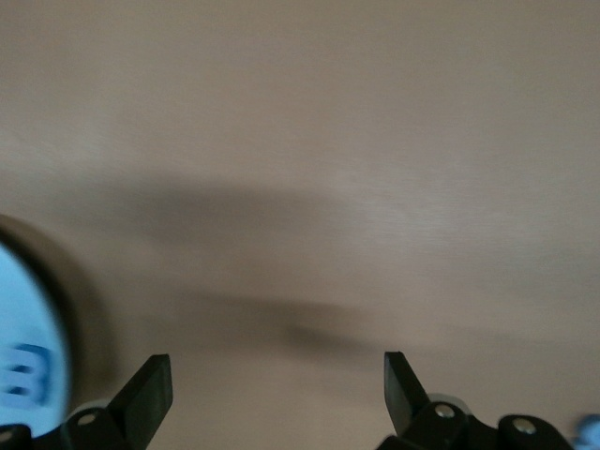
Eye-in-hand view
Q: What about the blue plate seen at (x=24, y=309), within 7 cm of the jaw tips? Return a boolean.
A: False
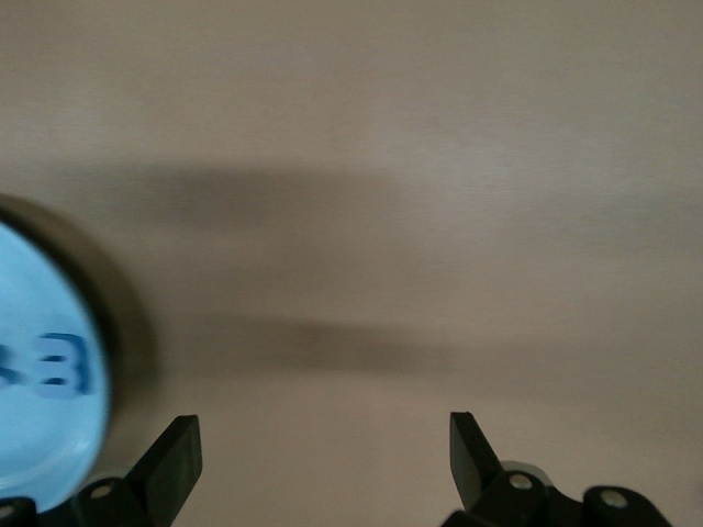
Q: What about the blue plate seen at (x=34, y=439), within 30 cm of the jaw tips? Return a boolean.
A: True
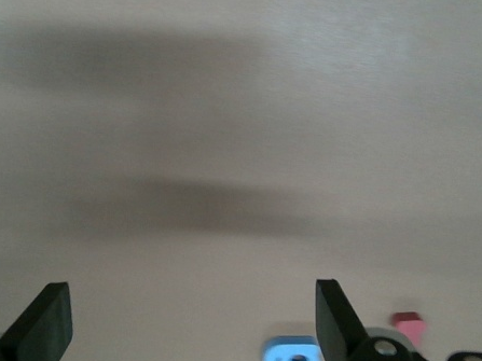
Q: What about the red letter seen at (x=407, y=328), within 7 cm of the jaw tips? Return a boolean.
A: False
